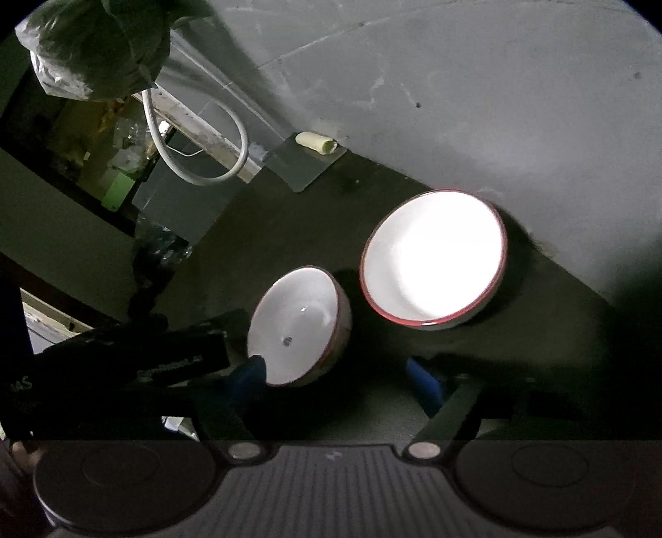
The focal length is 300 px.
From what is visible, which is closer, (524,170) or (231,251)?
(524,170)

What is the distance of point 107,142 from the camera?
1404mm

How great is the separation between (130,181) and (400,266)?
199.0 cm

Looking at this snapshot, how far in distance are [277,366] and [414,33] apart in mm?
192

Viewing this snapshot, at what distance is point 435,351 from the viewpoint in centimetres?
16.4

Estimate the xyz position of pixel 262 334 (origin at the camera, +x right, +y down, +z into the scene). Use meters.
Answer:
(-0.049, 0.034, 0.199)

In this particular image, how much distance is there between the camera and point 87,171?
1413 millimetres

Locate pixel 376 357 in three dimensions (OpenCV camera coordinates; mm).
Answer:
(25, 47, 186)

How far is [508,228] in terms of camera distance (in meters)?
0.17

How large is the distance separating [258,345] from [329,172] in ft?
0.71

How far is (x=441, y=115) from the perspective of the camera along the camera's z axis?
0.14m

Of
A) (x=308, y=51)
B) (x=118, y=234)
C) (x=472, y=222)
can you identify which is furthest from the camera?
(x=118, y=234)

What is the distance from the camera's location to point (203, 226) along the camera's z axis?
3.692 feet

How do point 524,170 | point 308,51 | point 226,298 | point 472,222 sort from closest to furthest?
point 524,170 → point 472,222 → point 308,51 → point 226,298

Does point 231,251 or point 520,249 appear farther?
point 231,251

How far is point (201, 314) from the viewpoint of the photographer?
0.37 m

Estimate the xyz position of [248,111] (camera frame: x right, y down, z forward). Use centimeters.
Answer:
(-19.0, -37.3, 57.7)

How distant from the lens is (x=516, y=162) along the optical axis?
0.383 ft

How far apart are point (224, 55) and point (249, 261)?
29.5 centimetres

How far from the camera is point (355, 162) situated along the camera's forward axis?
1.007ft

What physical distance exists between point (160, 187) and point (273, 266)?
0.94 m

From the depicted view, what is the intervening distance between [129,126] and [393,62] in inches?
81.98

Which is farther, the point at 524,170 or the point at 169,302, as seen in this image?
the point at 169,302
